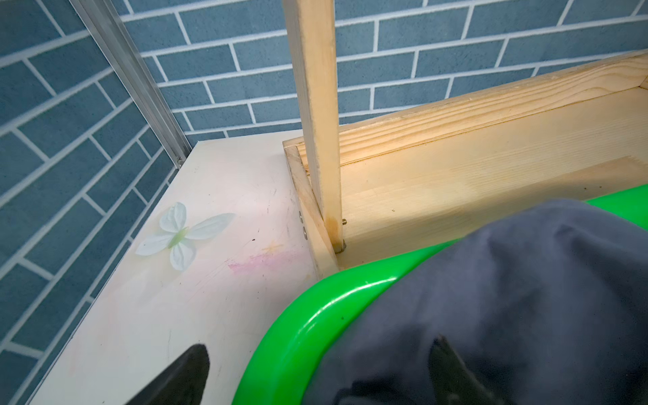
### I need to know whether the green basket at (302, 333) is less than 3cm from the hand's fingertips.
Yes.

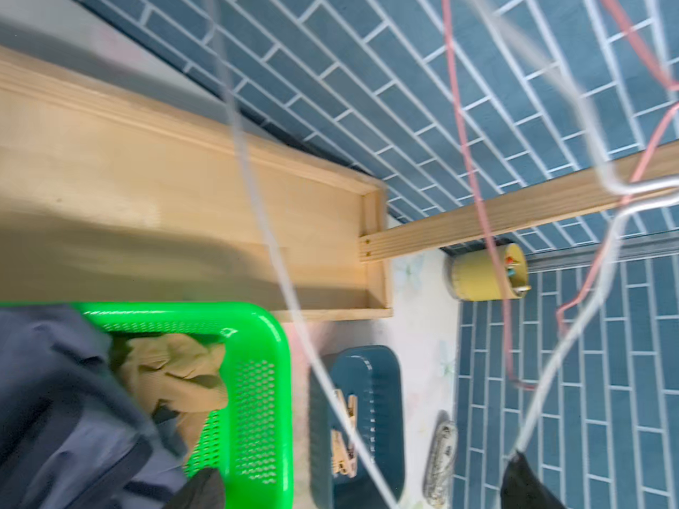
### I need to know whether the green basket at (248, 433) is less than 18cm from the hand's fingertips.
No.

